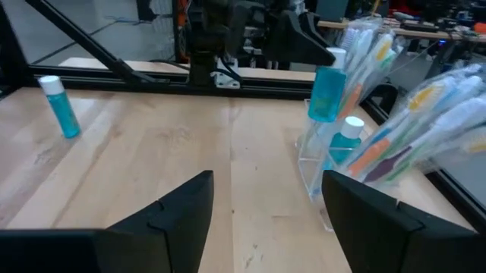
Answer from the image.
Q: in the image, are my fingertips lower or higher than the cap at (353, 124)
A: The fingertips are lower in the image.
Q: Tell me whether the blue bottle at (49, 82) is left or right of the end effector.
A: That's left.
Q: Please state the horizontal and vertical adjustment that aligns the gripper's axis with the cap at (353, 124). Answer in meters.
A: Aligning the claw with the cap at (353, 124) in the gripper's frame takes 0.121 meters to the right and 0.033 meters down.
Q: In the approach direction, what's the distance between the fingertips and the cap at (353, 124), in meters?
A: Approx. 0.186 meters.
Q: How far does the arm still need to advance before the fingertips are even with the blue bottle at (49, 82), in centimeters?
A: I'd say 23.9 centimeters.
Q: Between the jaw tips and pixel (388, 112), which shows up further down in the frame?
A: The jaw tips are further down in the frame.
